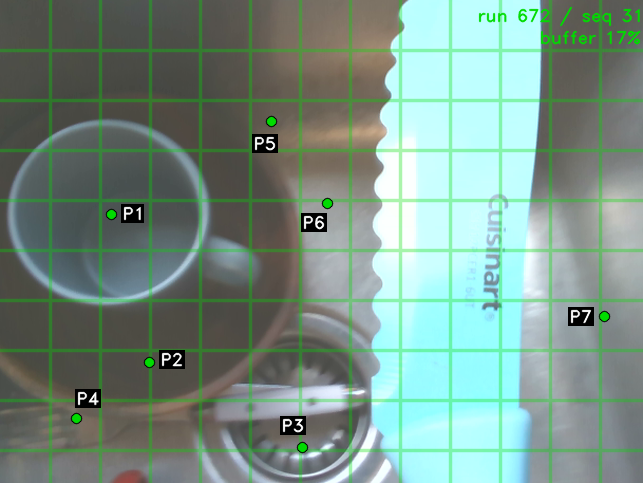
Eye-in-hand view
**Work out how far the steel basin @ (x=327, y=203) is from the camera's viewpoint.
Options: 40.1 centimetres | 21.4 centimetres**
40.1 centimetres

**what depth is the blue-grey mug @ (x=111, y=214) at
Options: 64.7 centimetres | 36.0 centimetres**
36.0 centimetres

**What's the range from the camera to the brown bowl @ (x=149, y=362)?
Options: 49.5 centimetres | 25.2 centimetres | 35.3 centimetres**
35.3 centimetres

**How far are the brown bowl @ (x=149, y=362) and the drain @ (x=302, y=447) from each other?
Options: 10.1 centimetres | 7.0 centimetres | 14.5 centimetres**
10.1 centimetres

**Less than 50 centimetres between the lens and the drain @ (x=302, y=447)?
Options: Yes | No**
Yes

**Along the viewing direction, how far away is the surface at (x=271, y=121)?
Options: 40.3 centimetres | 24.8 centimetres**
40.3 centimetres

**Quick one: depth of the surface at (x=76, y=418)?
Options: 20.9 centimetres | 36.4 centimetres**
36.4 centimetres

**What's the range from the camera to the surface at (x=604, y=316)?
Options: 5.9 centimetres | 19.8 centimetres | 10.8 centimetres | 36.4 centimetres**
36.4 centimetres

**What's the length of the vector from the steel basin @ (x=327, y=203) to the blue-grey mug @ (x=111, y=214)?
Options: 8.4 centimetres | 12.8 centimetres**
12.8 centimetres

